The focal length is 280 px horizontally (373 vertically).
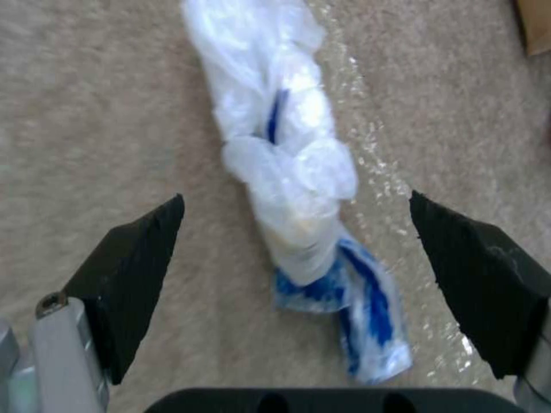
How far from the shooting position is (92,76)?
5.60 inches

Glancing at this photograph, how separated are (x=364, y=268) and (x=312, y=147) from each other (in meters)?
0.066

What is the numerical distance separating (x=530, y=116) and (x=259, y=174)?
218 mm

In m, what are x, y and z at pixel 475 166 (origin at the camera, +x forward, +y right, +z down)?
(0.188, 0.134, -0.020)

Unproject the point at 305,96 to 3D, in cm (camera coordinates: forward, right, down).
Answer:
(11.8, 1.2, -3.5)

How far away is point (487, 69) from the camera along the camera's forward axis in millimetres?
201

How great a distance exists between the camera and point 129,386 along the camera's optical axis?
13.0 centimetres

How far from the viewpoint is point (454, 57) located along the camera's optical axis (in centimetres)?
19.5

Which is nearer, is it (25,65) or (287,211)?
(287,211)

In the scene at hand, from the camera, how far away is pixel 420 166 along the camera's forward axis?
17.8 cm

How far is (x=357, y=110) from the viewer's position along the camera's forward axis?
0.173 metres

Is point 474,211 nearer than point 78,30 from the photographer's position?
No

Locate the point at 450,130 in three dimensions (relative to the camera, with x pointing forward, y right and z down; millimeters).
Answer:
(187, 117, -38)

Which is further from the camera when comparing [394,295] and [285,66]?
[394,295]

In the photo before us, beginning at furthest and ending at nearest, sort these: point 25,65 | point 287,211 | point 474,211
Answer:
point 474,211
point 25,65
point 287,211

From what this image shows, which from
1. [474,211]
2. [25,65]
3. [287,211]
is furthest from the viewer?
[474,211]

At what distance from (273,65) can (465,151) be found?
147mm

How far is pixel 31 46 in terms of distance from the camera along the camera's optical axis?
5.41 inches

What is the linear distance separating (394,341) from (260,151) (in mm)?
109

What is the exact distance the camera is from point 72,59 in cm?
14.1

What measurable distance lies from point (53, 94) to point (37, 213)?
0.146 feet

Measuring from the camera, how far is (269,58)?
118mm

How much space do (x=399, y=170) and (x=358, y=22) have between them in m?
0.077
